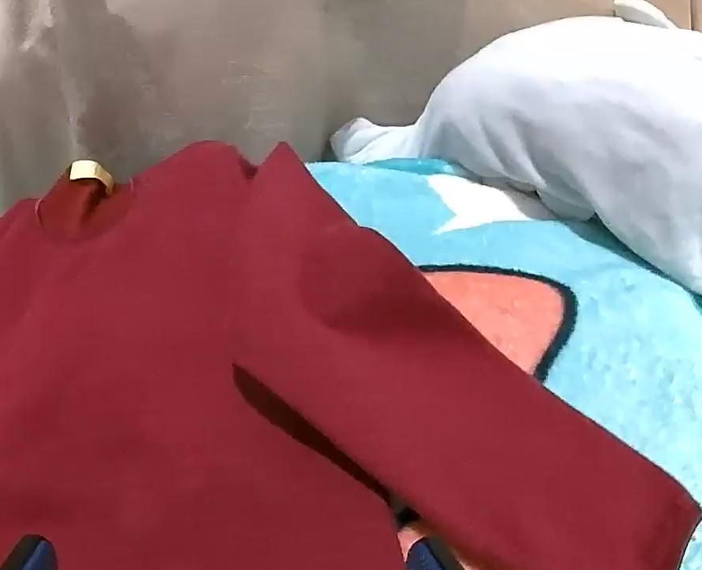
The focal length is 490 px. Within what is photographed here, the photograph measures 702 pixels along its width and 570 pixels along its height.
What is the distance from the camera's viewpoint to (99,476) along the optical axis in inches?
7.71

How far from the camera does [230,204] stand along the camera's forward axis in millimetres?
344

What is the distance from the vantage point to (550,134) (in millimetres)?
325

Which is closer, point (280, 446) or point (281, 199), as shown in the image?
point (280, 446)

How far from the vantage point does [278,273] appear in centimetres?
26.9

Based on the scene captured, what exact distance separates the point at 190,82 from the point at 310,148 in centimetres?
13.5

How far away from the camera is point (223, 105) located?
16.37 inches

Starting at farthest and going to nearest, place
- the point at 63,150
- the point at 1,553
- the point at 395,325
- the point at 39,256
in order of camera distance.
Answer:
the point at 63,150, the point at 39,256, the point at 395,325, the point at 1,553

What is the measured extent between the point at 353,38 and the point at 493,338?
0.284m

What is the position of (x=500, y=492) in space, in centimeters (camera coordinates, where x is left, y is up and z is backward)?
(-7.3, -8.9, -20.0)

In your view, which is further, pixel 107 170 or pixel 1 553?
pixel 107 170

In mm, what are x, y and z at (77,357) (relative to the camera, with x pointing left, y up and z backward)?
(159, -38, -249)

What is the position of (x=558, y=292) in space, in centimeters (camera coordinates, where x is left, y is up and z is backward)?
(-14.0, 0.2, -30.7)

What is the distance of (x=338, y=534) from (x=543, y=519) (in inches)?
3.79

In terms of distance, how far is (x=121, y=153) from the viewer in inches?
16.74

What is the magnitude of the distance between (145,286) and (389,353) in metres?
0.159

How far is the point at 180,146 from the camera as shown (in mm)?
437

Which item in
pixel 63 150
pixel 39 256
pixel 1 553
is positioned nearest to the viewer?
pixel 1 553

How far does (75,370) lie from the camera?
242mm

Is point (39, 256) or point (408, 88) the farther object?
point (408, 88)

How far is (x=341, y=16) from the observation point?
1.236ft

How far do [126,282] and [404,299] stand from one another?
0.579ft

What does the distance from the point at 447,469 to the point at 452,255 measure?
0.554 feet
